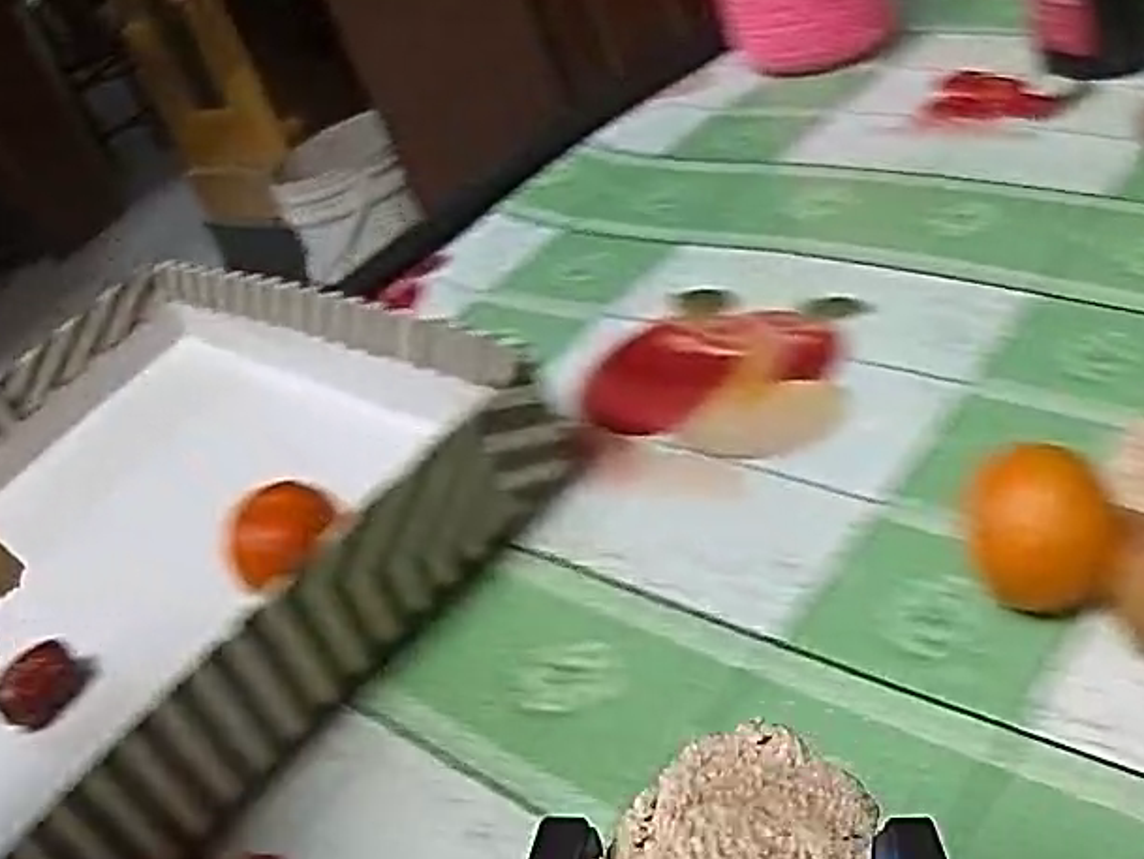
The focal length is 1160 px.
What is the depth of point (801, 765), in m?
0.122
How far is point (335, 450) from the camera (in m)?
0.339
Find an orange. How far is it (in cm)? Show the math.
Pixel: (1043, 529)
Edges: (1041, 444), (1041, 615)
Size in pixels = 615 - 444 = 171 px
True size ≈ 3.4 cm
Distance = focal length · true size / size in pixels = 1160 · 3.4 / 171 = 23.1 cm
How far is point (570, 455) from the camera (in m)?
0.306
